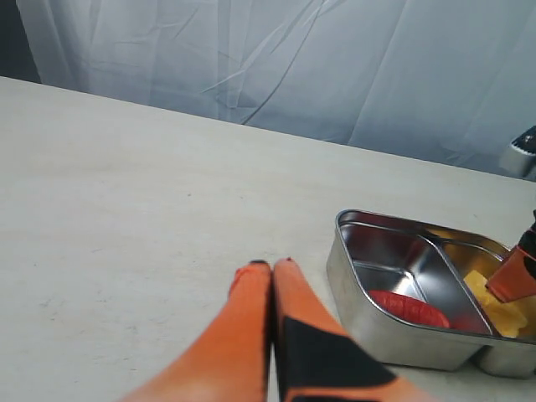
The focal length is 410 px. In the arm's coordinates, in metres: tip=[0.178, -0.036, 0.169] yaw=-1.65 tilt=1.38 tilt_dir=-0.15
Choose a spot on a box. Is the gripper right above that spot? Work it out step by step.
Box: at (368, 318)
Spot straight below the gripper: below the picture
Error right in the picture ≈ 0.134 m
Error up in the picture ≈ 0.138 m
Picture right, in the arm's axes = (cos(yaw), sin(yaw)) = (cos(-1.65), sin(-1.65)) = (-0.079, -0.997)
Picture up, in the arm's axes = (-sin(yaw), cos(yaw)) = (0.997, -0.079)
Move = error right × picture right + error up × picture up = 0.134 × (-0.079, -0.997) + 0.138 × (0.997, -0.079) = (0.127, -0.144) m
Target = tip + move = (0.178, -0.036) + (0.127, -0.144) = (0.305, -0.180) m
Distance to move = √(0.127² + (-0.144)²) = 0.192 m
Lined up (within 0.02 m)? 0.192 ≥ 0.02, so no
